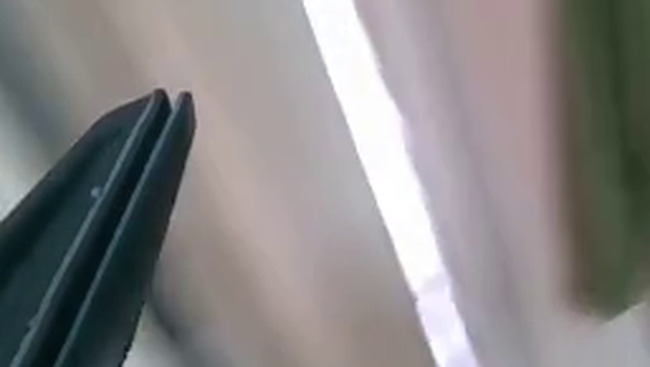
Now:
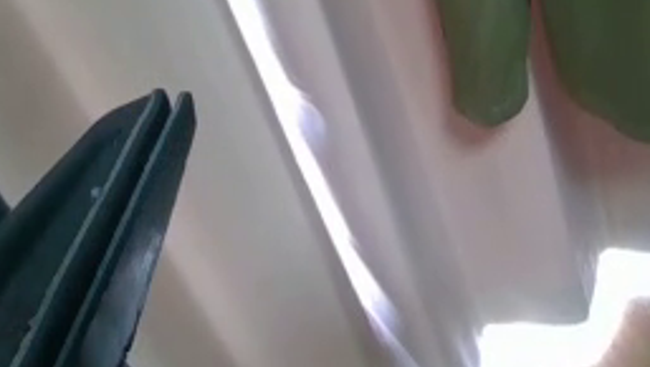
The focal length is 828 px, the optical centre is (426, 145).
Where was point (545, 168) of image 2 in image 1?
[647, 338]
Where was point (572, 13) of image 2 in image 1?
out of view
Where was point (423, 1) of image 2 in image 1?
[556, 214]
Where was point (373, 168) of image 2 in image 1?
[504, 347]
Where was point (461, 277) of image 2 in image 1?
out of view
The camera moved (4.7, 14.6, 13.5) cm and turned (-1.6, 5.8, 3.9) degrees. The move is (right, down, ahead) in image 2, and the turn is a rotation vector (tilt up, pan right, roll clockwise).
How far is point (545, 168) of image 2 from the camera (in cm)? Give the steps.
Same point in image 1: (647, 338)
Lens distortion: small
Corrected for the turn = (647, 338) rotated by (1.6, -5.8, -3.9) degrees = (570, 298)
Parallax in y = 298 - 168 = 130 px
Pixels from centre = 298 - 145 = 153 px
Depth = (focal length * move down - pixels from centre * move ahead) / parallax = (828 * 14.6 - 153 * 13.5) / 130 = (12088.8 - 2065.5) / 130 = 10023.3 / 130 = 77.1 cm
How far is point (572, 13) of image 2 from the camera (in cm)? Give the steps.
Same point in image 1: out of view, so can't triangulate
Depth: about 57.1 cm
